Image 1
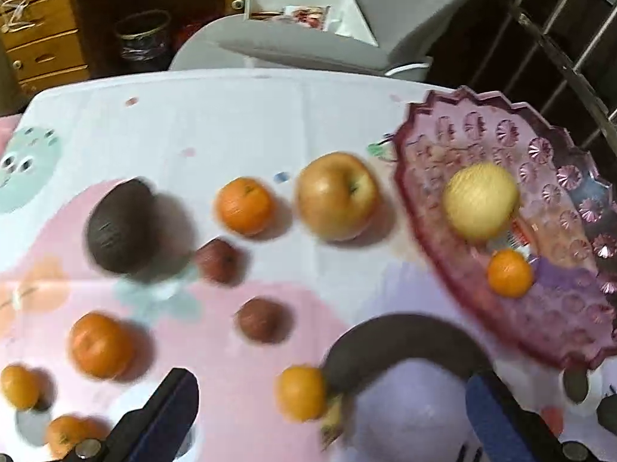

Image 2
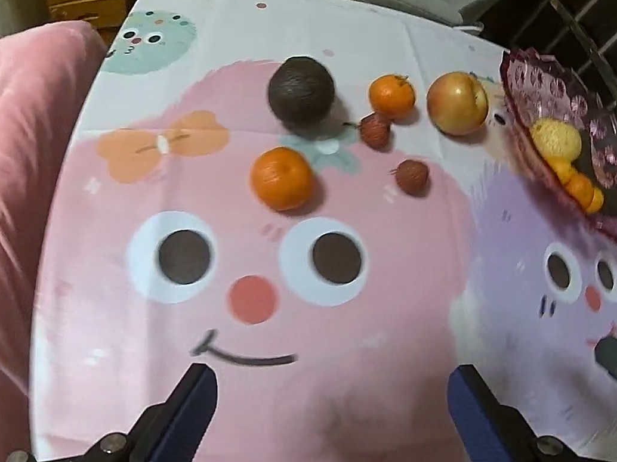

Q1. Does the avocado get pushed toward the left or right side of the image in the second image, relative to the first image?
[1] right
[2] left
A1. [1]

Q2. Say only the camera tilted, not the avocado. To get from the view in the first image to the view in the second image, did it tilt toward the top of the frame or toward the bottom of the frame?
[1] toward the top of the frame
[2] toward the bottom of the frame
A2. [2]

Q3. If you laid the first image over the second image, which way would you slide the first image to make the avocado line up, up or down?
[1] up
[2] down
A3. [1]

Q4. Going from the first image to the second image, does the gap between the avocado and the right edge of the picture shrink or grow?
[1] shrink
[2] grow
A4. [1]

